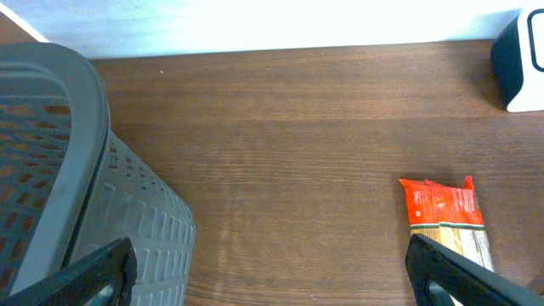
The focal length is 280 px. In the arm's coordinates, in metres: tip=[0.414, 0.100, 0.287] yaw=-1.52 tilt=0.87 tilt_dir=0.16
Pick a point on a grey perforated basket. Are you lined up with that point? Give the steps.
Grey perforated basket: at (86, 196)
Where the gripper would land, going straight down: (300, 268)
Offset right in the picture ≈ -0.099 m
Offset up in the picture ≈ 0.028 m
Picture right, in the arm's axes = (cos(yaw), sin(yaw)) = (cos(-1.52), sin(-1.52)) = (0.051, -0.999)
Picture up, in the arm's axes = (-sin(yaw), cos(yaw)) = (0.999, 0.051)
Move = offset right × picture right + offset up × picture up = -0.099 × (0.051, -0.999) + 0.028 × (0.999, 0.051) = (0.023, 0.100) m
Goal = tip + move = (0.414, 0.100) + (0.023, 0.100) = (0.437, 0.200) m
Distance to move = √(0.023² + 0.100²) = 0.103 m
Lined up (within 0.02 m)? 0.103 ≥ 0.02, so no
